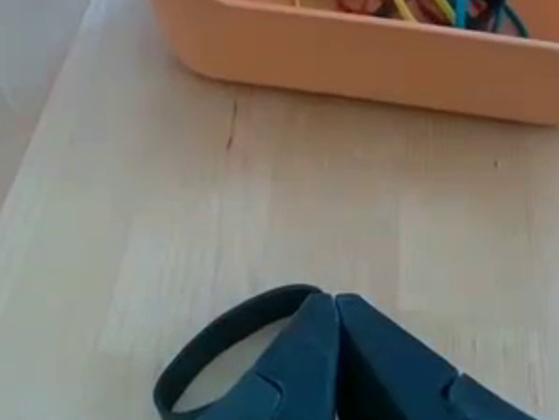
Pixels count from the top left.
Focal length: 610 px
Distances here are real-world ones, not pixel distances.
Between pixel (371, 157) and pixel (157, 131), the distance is 82 millimeters.
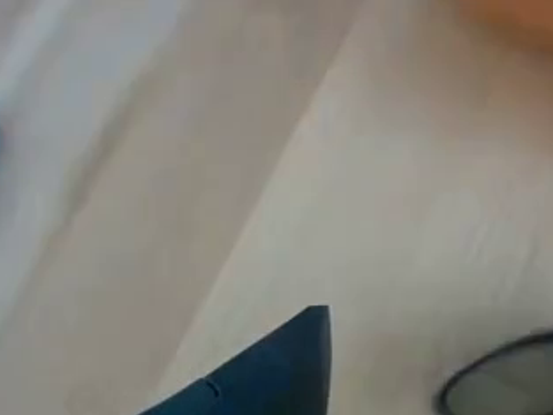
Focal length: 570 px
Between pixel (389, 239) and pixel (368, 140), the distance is 31 millimeters.
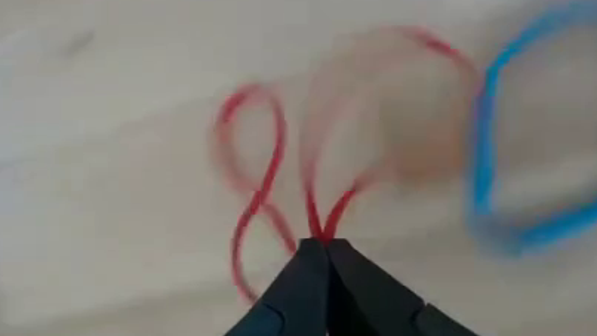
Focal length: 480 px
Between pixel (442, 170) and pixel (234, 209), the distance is 64 millimeters.
